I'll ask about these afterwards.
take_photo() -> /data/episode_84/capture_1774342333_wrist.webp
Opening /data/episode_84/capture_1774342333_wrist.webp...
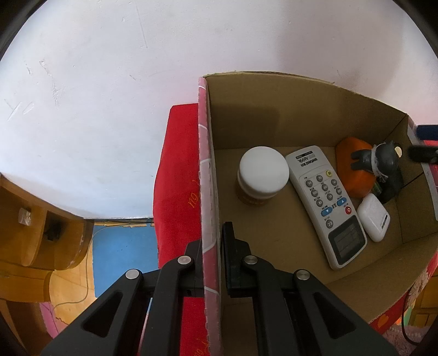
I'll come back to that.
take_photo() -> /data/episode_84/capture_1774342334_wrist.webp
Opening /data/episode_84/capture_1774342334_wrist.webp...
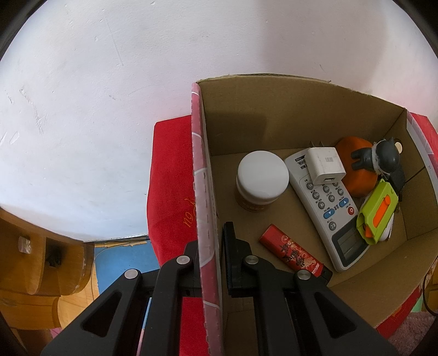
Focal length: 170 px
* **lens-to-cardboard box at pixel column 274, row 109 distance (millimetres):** 156
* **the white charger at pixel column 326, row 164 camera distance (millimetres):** 145
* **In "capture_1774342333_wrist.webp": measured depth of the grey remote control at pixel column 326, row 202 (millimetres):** 146
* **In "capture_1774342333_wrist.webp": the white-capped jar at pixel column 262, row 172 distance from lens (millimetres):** 127
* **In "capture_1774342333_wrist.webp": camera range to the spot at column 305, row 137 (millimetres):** 175
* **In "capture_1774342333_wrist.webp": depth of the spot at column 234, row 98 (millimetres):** 130
